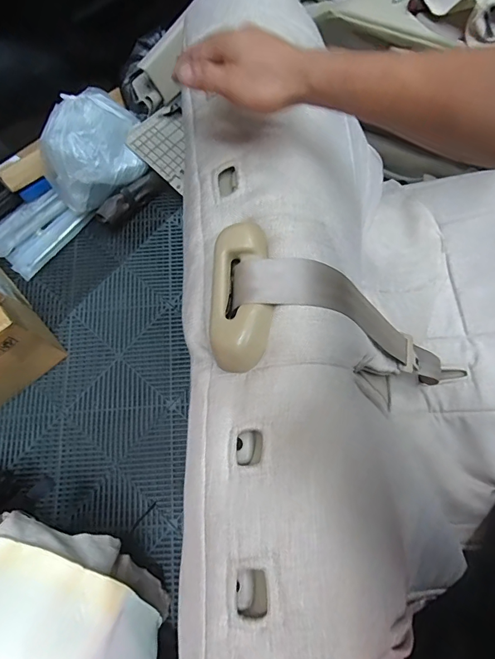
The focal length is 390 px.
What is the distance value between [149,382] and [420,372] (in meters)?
0.644

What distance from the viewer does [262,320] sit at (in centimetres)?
37.9

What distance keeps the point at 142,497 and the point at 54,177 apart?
2.771ft

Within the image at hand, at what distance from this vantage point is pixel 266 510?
0.318 meters

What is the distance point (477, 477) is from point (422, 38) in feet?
2.860

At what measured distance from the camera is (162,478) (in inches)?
37.10

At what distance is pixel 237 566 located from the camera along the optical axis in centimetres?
31.1

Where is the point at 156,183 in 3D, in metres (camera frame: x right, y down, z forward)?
(-0.263, -0.421, 1.126)

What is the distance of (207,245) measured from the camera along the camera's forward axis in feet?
1.423

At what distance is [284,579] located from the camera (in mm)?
299

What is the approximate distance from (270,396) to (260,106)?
268 millimetres

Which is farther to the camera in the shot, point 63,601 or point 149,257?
point 149,257

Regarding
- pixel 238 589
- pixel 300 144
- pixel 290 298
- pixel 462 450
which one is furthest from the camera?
pixel 462 450

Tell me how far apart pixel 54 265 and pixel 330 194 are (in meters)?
0.930

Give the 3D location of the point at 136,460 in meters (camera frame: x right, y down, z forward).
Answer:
(-0.272, 0.322, 0.957)

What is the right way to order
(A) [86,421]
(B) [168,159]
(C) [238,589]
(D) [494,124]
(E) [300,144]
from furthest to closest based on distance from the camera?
(B) [168,159] → (A) [86,421] → (E) [300,144] → (C) [238,589] → (D) [494,124]

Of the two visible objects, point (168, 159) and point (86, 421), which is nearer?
point (86, 421)

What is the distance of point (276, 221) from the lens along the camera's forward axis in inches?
16.20

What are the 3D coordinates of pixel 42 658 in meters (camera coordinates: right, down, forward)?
(-0.281, 0.452, 0.535)

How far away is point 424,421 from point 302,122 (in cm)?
61.8

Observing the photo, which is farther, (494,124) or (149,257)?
(149,257)

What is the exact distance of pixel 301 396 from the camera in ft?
1.143

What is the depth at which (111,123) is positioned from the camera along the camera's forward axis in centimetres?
102.4
